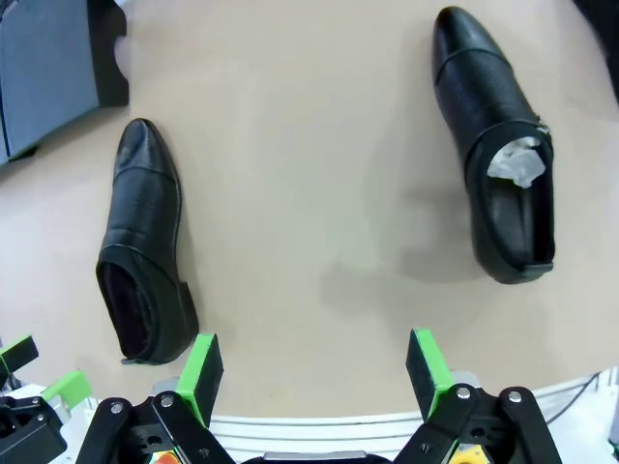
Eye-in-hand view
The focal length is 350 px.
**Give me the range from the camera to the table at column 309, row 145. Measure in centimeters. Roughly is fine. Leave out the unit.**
35

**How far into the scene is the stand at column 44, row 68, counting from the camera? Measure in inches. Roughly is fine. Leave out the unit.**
13

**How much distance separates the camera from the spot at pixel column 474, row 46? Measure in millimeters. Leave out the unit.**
265

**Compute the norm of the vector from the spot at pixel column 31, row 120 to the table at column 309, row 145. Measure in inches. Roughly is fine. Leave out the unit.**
15

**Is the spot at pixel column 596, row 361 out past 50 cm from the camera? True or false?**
False.

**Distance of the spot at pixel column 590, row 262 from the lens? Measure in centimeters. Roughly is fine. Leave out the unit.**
29

